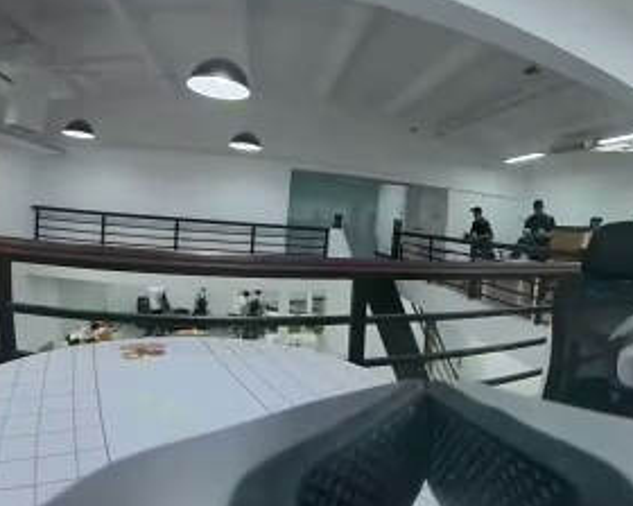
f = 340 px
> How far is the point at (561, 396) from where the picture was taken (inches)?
roughly 31 in
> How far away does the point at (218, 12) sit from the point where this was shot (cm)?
roughly 359 cm
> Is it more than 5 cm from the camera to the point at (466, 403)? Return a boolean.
true
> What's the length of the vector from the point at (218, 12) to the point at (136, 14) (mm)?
roughly 1028 mm
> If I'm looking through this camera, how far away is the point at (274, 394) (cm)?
roughly 75 cm
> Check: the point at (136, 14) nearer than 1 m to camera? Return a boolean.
false
